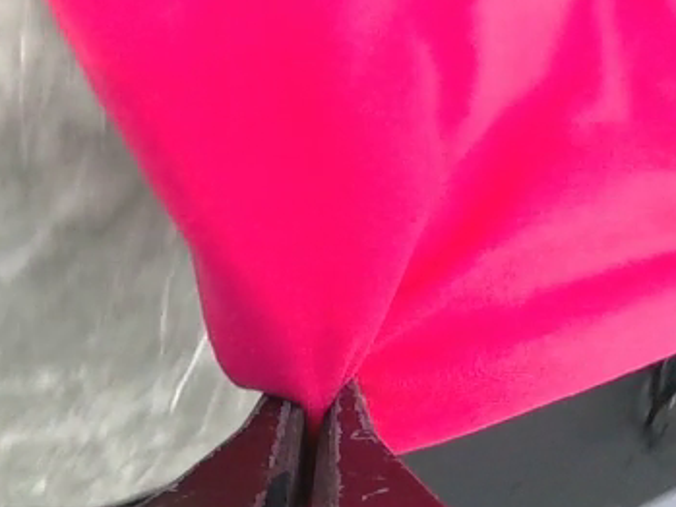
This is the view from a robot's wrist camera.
[request] Would you say the spot at pixel [45, 463] sits under 10 cm away from the camera?
[reply] No.
[request] Does the camera see the spot at pixel [504, 502] at a greater distance than the spot at pixel [130, 355]?
[reply] Yes.
[request] Camera distance of the spot at pixel [146, 453]? Reply in plain English.
[reply] 26.7 cm, roughly.
[request] Find the real distance, not the image one, between the spot at pixel [130, 355] and the spot at pixel [593, 51]. Reply in plain English.
[reply] Roughly 18.8 cm.
[request] please estimate depth for the spot at pixel [82, 169]
Reply in plain English.
[reply] It's roughly 23.2 cm from the lens.
